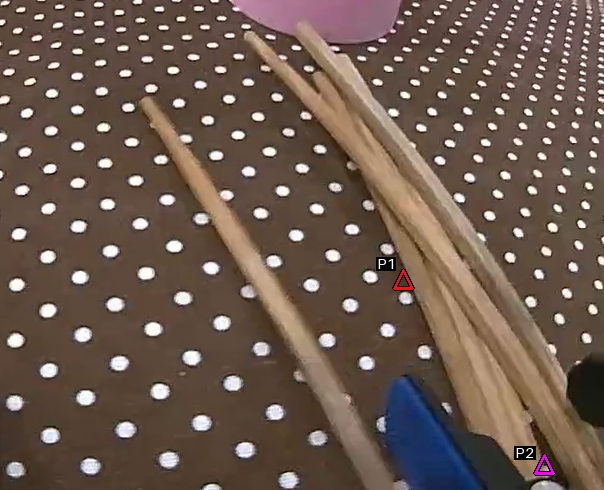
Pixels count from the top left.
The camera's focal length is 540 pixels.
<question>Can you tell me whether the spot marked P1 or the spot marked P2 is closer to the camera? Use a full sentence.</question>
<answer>Of the two, the spot marked P1 and the spot marked P2, the one nearest the camera is the spot marked P2.</answer>
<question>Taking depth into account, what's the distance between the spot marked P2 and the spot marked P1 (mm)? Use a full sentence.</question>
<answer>The real-world distance between the spot marked P2 and the spot marked P1 is approximately 68 mm.</answer>
